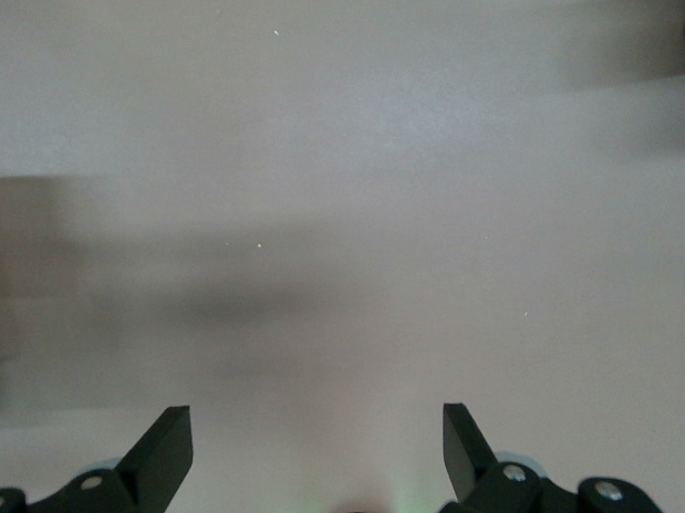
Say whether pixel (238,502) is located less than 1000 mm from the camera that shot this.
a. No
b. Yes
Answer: b.
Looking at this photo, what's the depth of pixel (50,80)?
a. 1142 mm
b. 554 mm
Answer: b.
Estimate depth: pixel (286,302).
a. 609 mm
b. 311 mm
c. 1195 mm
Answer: a.
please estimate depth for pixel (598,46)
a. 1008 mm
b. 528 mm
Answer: b.
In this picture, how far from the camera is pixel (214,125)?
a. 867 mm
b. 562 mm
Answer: b.
